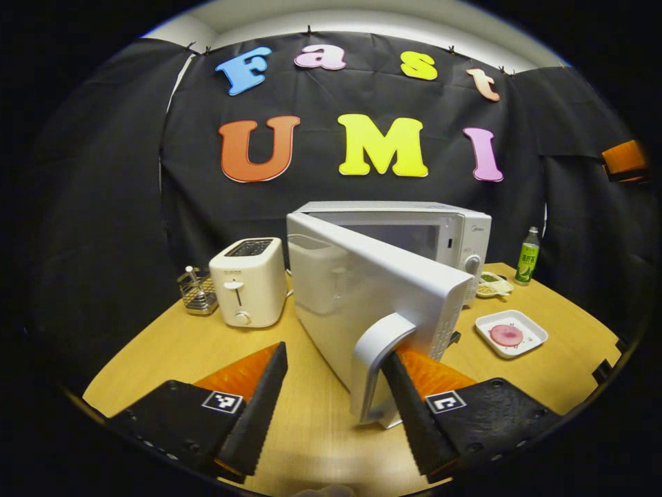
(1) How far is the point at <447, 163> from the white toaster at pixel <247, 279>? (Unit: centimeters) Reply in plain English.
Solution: About 82.6 cm.
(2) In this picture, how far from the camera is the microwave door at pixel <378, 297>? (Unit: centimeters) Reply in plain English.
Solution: 15.2 cm.
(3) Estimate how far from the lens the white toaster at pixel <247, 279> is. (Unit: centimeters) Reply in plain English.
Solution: 36.4 cm.
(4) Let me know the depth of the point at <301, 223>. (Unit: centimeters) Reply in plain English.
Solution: 28.7 cm or so.
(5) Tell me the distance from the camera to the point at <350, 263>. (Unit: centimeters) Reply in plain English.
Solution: The depth is 18.2 cm.
